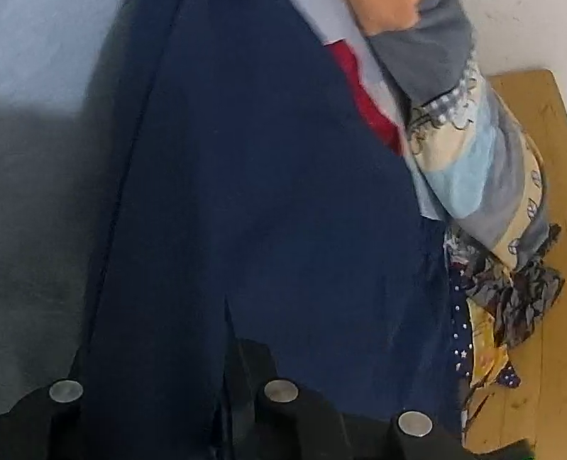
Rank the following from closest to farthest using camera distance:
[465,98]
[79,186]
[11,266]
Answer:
[11,266] < [79,186] < [465,98]

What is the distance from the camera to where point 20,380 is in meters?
0.105

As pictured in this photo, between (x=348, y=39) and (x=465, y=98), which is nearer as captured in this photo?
(x=348, y=39)

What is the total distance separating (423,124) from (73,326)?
60.5 cm

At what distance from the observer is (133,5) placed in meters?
0.164

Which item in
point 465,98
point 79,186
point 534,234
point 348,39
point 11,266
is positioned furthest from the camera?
point 534,234

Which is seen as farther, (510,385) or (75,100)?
(510,385)

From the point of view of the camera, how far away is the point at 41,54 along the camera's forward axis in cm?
12.1

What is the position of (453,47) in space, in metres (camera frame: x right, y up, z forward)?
(0.246, 0.237, 0.530)

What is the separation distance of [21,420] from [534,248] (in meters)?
0.966

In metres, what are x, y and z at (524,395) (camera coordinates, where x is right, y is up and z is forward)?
(0.620, -0.408, 0.908)

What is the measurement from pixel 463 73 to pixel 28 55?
57.9cm

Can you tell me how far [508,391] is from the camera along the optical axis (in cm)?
92.5

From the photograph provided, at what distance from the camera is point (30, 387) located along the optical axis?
0.108 metres

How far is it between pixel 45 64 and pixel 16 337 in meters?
0.091

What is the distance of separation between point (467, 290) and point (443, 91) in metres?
0.420

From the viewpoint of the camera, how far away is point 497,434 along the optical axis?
894 millimetres

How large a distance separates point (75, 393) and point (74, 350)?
0.057 meters

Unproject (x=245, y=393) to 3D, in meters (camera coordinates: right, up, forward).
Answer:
(-0.006, -0.033, 0.084)

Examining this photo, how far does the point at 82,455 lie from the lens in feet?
0.216

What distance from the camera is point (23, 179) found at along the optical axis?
11.4cm

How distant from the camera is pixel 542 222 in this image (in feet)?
2.711
